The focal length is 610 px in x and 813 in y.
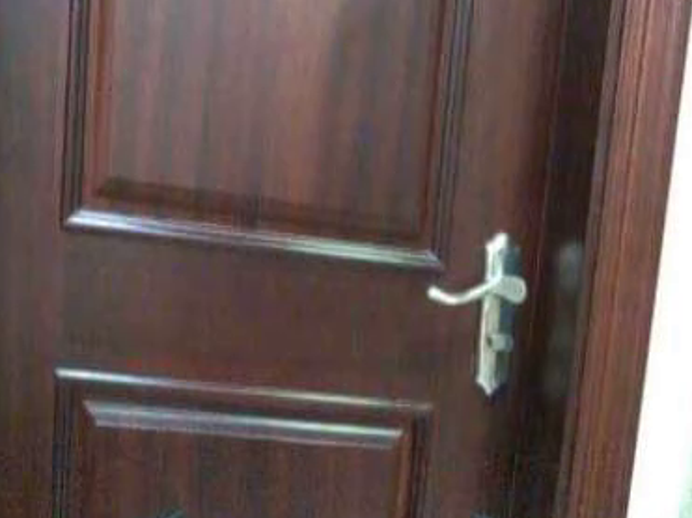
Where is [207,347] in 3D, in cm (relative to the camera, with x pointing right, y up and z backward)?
(-16.6, -8.0, -72.0)

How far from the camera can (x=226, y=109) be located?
28.08 inches

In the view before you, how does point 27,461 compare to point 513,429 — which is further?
point 513,429

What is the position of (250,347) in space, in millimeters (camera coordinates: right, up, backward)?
(-116, -80, -729)

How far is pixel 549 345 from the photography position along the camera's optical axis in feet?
2.423

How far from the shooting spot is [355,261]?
74.8cm

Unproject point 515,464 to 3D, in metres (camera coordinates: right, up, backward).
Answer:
(0.214, -0.196, -0.776)

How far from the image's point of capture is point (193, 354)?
28.24 inches

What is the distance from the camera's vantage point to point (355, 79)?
739 millimetres

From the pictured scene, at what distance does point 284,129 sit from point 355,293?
16.9 cm

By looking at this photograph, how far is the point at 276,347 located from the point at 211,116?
218 millimetres

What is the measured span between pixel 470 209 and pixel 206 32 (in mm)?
353

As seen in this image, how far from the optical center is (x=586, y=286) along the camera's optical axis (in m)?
0.691

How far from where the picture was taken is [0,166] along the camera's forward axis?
2.191ft

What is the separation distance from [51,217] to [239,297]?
226 mm

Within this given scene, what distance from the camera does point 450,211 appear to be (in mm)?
767

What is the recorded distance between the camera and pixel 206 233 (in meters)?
0.714

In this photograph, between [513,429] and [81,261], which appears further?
[513,429]

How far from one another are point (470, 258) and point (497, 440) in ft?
0.593

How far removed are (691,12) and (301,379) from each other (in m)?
0.512
